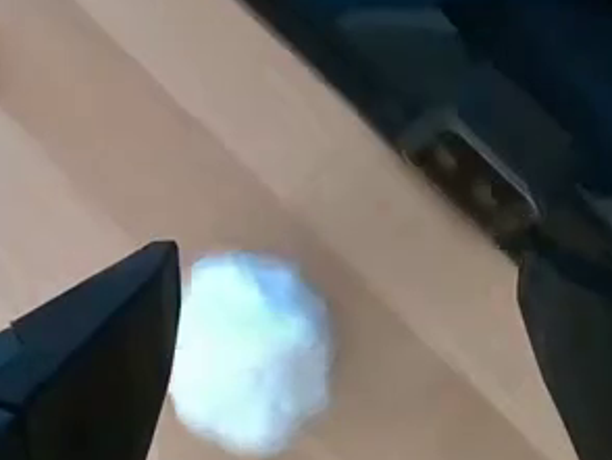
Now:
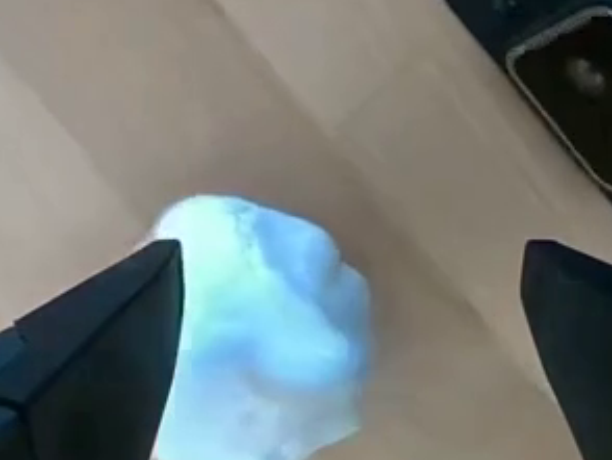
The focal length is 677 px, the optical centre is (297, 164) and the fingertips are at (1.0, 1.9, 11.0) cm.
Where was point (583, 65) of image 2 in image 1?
[444, 153]
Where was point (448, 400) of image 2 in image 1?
[396, 386]
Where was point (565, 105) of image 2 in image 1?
[442, 177]
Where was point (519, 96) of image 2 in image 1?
[418, 175]
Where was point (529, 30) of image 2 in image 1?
[412, 132]
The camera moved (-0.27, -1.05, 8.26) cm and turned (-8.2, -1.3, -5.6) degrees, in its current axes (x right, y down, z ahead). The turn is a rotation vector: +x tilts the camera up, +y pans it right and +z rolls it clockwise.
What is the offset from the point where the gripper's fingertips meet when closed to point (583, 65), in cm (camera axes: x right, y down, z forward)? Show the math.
Match in image 1: (444, 153)
Lens distortion: small
Corrected for the turn = (444, 153) rotated by (8.2, 1.3, 5.6) degrees = (467, 71)
Disparity in x = 467 − 583 = -116 px
Pixels from centre = 467 − 297 = 170 px
Depth = (focal length × move right − pixels from centre × move ahead) ÷ disparity = (677 × (-0.27) − 170 × 8.26) ÷ (-116) = (-182.79 − 1404.2) ÷ (-116) = -1586.99 ÷ (-116) = 13.7 cm
Right of the camera = (x − centre x) × depth ÷ focal length = (583 − 297) × 13.7 ÷ 677 = 5.8 cm
Down from the camera = (y − centre y) × depth ÷ focal length = (65 − 164) × 13.7 ÷ 677 = -2.0 cm
Offset = (right, down, depth) − fingertips = (5.8, -2.0, 13.7) − (1.0, 1.9, 11.0) = (4.8, -3.9, 2.7) cm
Between the fingers? no
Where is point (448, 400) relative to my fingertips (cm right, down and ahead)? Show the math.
Match in image 1: (396, 386)
Lens distortion: small
Corrected for the turn = (396, 386) rotated by (8.2, 1.3, 5.6) degrees = (391, 292)
Disparity in y = 292 − 400 = -108 px
Pixels from centre = 292 − 164 = 128 px
Depth = (focal length × move down − pixels from centre × move ahead) ÷ disparity = (677 × (-1.05) − 128 × 8.26) ÷ (-108) = (-710.85 − 1057.28) ÷ (-108) = -1768.13 ÷ (-108) = 16.4 cm
Right of the camera = (x − centre x) × depth ÷ focal length = (448 − 297) × 16.4 ÷ 677 = 3.7 cm
Down from the camera = (y − centre y) × depth ÷ focal length = (400 − 164) × 16.4 ÷ 677 = 5.7 cm
Offset = (right, down, depth) − fingertips = (3.7, 5.7, 16.4) − (1.0, 1.9, 11.0) = (2.7, 3.8, 5.4) cm
Between the fingers? no
